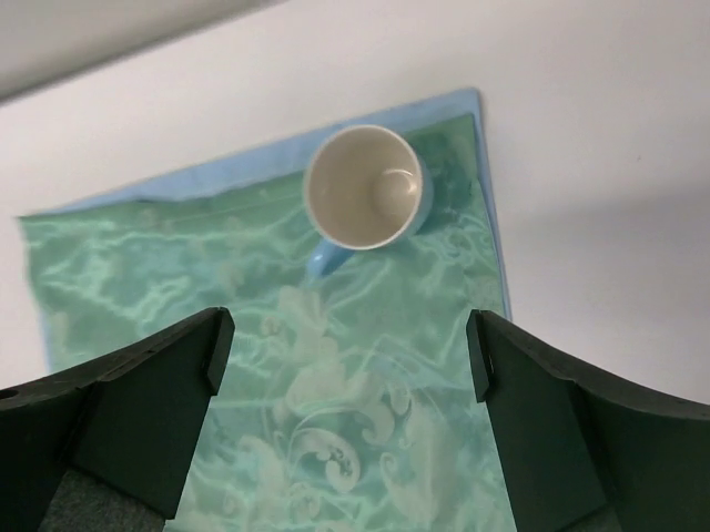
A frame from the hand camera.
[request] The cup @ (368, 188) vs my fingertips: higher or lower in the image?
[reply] Higher.
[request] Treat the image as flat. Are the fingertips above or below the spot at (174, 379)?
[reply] Above.
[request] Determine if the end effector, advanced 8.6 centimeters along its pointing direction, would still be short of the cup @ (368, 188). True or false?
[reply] True.
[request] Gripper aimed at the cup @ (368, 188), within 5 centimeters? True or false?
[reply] False.
